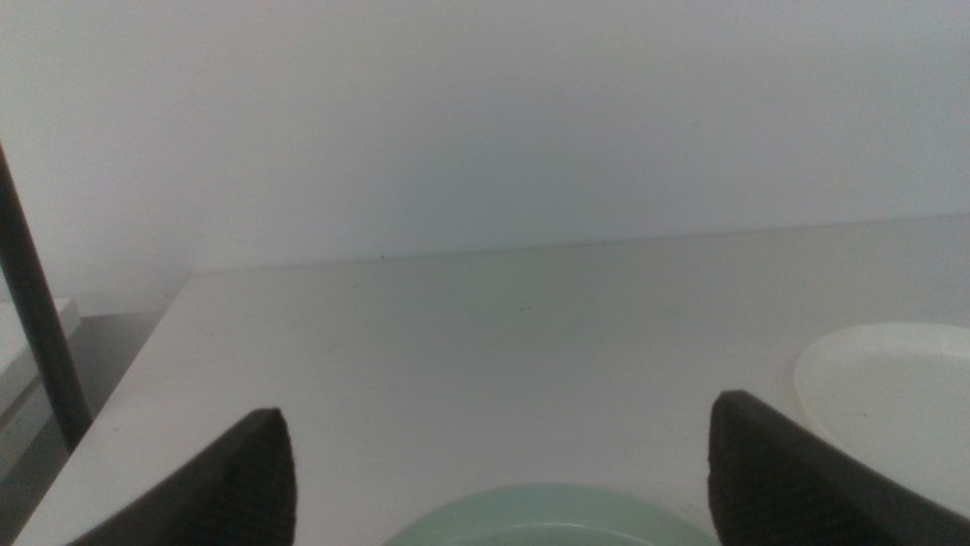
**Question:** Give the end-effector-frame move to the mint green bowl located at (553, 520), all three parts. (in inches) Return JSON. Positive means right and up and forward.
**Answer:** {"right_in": 1.2, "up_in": -6.6, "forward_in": 7.0}

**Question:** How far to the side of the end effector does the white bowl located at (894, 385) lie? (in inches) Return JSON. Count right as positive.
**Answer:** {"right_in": 10.1}

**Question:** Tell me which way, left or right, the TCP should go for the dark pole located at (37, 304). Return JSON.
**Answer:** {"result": "left"}

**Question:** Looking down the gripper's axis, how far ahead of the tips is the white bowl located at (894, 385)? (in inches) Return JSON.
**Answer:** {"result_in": 11.2}

